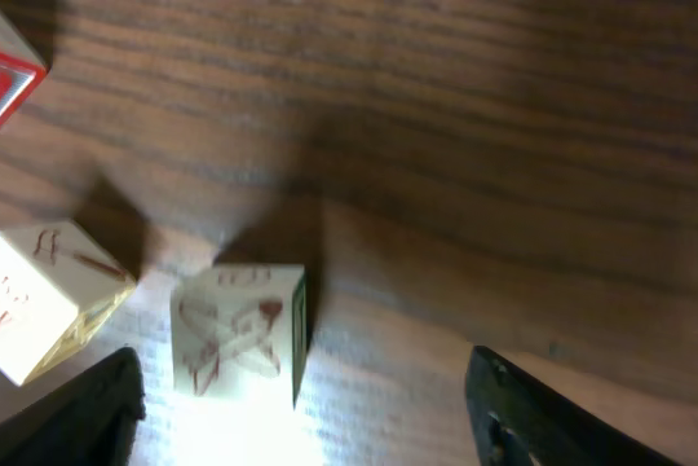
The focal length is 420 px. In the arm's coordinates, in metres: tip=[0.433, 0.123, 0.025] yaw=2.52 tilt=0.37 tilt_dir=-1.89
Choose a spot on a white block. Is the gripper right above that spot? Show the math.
White block: at (239, 304)
Going straight down, the gripper lands at: (299, 375)
Error right in the image ≈ -0.014 m
Error up in the image ≈ 0.017 m
Image right, in the arm's axes = (cos(yaw), sin(yaw)) = (cos(2.52), sin(2.52)) = (-0.813, 0.582)
Image up, in the arm's axes = (-sin(yaw), cos(yaw)) = (-0.582, -0.813)
Move = error right × image right + error up × image up = -0.014 × (-0.813, 0.582) + 0.017 × (-0.582, -0.813) = (0.001, -0.022) m
New position = tip + move = (0.433, 0.123) + (0.001, -0.022) = (0.434, 0.101) m
Distance to move = √(0.001² + (-0.022)²) = 0.022 m
Lined up (within 0.02 m)? 0.022 ≥ 0.02, so no
